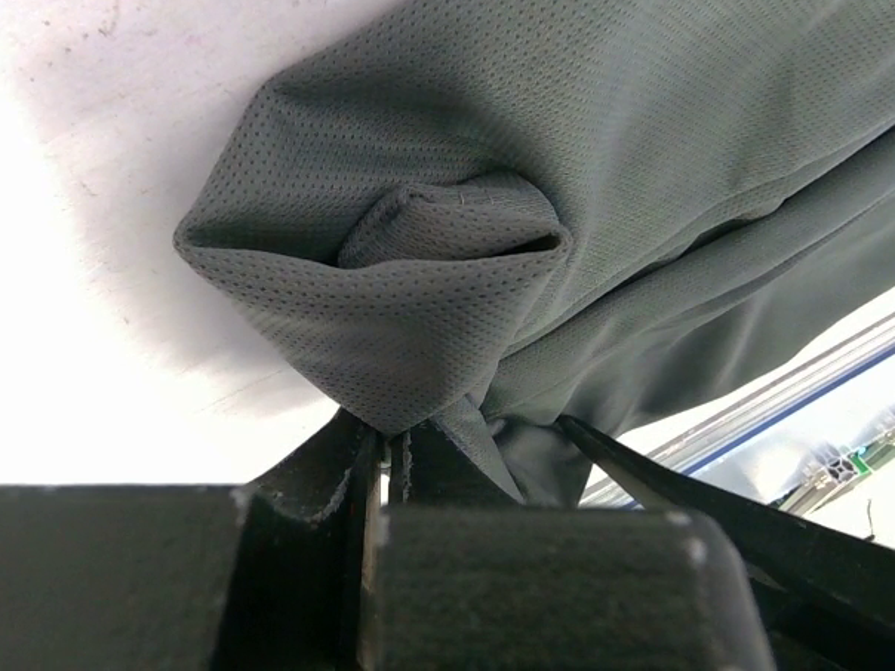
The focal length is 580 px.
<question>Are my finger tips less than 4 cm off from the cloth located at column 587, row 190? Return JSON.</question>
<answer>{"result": false}</answer>
